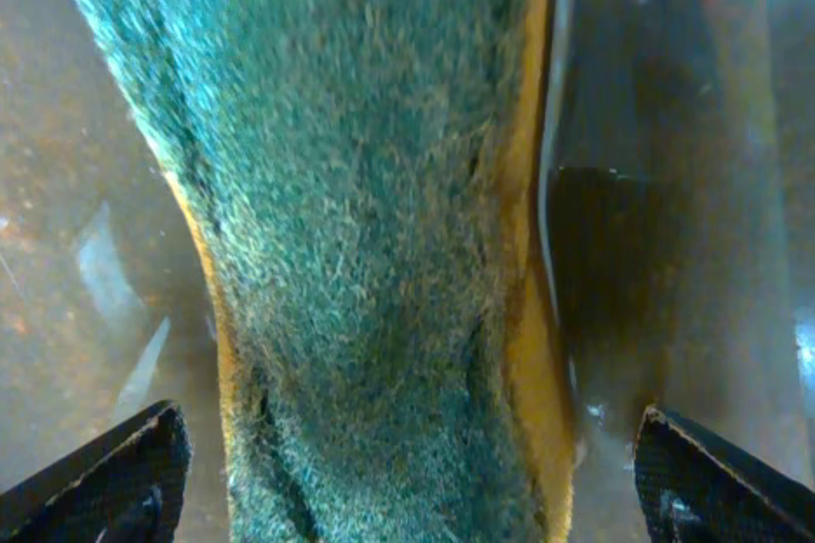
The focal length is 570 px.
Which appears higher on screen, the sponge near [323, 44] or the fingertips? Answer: The sponge near [323, 44]
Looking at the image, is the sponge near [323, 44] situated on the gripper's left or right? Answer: Left
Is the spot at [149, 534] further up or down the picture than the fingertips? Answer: Down
